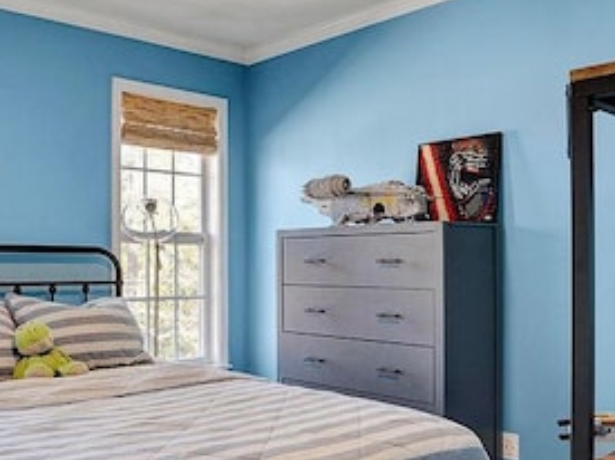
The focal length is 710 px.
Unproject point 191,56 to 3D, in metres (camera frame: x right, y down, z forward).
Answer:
(-0.74, -1.06, 4.39)

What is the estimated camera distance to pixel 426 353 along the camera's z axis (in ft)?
10.4

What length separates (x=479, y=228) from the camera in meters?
3.38

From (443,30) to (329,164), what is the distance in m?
0.93

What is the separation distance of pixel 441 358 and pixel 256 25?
2222 millimetres

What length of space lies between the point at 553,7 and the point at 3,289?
2.86 meters

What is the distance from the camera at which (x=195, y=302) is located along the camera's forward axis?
4.41 m

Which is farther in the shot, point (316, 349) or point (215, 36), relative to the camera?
point (215, 36)

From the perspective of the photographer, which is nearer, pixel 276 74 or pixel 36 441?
pixel 36 441

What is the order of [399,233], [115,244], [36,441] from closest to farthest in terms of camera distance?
[36,441] < [399,233] < [115,244]

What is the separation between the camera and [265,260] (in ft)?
14.9

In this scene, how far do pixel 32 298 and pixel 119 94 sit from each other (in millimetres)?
1282

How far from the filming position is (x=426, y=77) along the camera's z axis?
12.3 ft

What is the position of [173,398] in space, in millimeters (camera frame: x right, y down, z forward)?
(-487, 610, 2462)

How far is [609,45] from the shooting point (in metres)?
3.19

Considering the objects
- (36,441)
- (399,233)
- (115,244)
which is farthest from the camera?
(115,244)

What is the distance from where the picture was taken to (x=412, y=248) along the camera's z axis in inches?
128

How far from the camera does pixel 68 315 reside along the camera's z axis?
305 centimetres

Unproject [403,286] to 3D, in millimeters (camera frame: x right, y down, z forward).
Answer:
(413, 265, 3271)

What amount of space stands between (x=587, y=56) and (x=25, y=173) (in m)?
2.65

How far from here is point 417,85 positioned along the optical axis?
3.79 metres

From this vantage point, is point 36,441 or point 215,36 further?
point 215,36

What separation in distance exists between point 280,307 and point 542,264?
130cm
